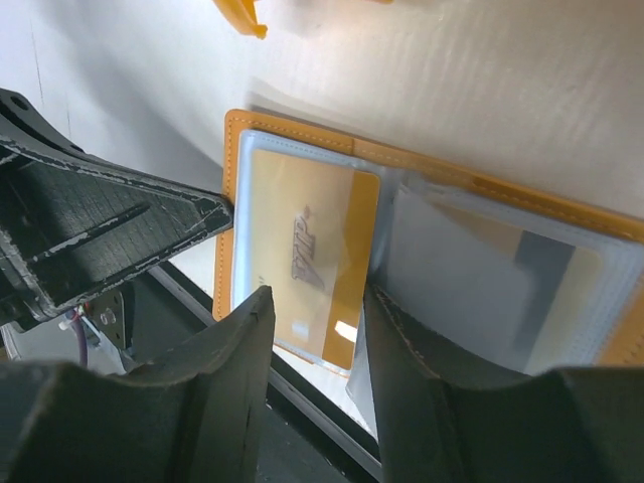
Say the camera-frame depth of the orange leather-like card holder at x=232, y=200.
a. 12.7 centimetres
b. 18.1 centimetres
b. 18.1 centimetres

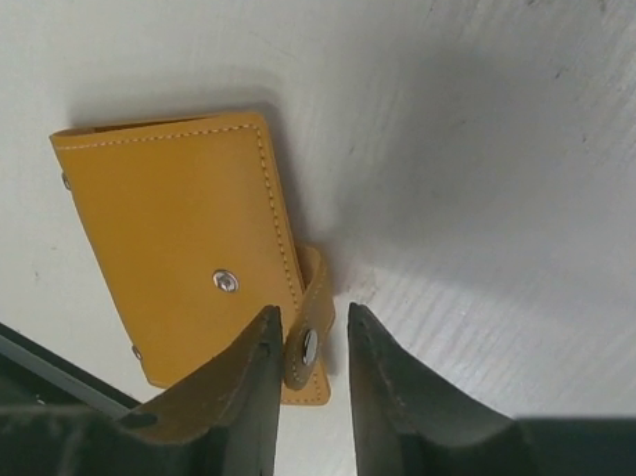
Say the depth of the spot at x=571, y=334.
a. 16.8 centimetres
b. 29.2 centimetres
a. 16.8 centimetres

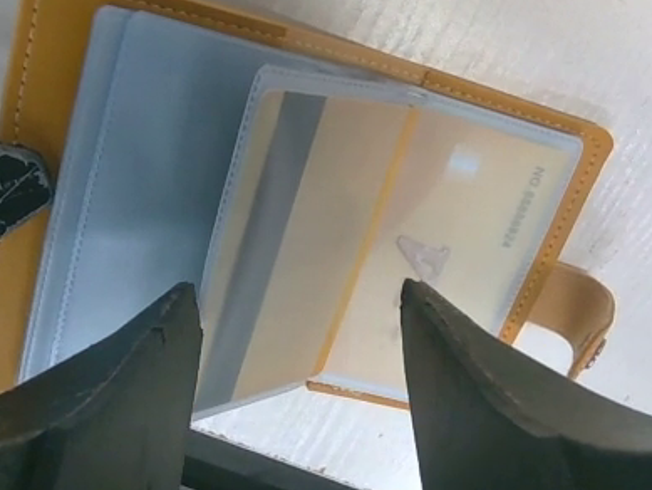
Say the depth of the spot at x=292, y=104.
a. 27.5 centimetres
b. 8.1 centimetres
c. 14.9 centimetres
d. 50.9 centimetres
c. 14.9 centimetres

